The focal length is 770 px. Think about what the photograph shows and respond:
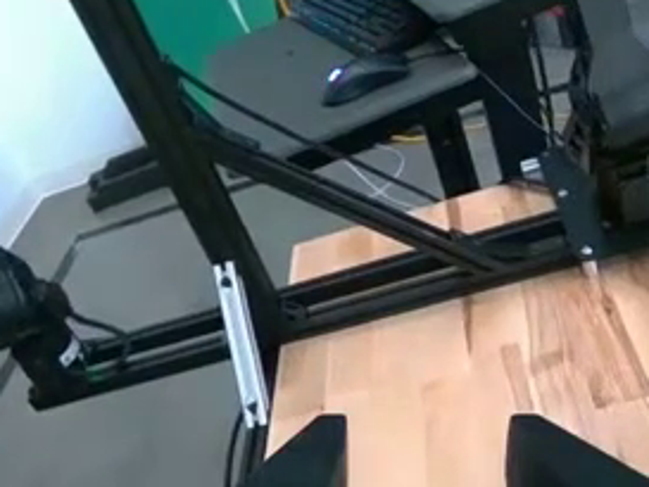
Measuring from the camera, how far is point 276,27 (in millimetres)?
1515

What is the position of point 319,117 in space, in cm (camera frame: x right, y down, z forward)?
(-0.4, -16.8, 106.2)

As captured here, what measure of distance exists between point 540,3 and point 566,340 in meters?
0.55

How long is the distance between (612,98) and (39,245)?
3.24 metres

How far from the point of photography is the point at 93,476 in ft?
6.64

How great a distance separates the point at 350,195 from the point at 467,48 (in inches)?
16.93

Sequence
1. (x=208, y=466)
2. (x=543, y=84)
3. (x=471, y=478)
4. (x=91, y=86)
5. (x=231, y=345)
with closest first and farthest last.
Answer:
1. (x=471, y=478)
2. (x=231, y=345)
3. (x=543, y=84)
4. (x=208, y=466)
5. (x=91, y=86)

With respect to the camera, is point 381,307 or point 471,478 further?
point 381,307

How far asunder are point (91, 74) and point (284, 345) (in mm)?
3087

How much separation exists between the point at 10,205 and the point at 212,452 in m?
2.20

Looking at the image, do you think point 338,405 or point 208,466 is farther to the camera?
point 208,466

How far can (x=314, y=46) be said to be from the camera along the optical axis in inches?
52.39

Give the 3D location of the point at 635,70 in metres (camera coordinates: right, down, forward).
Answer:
(0.249, -0.138, 0.614)

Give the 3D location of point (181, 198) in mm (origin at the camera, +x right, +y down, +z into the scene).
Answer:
(-123, -38, 684)

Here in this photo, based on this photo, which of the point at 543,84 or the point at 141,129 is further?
the point at 543,84

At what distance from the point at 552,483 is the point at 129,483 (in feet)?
6.62

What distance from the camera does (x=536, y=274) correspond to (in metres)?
0.71

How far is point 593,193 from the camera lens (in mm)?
728

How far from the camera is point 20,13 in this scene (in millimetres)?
3407

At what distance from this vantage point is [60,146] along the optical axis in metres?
3.70

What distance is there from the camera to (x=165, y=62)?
0.64 meters

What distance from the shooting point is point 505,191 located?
2.799 ft

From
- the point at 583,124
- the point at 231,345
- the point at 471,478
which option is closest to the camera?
the point at 471,478
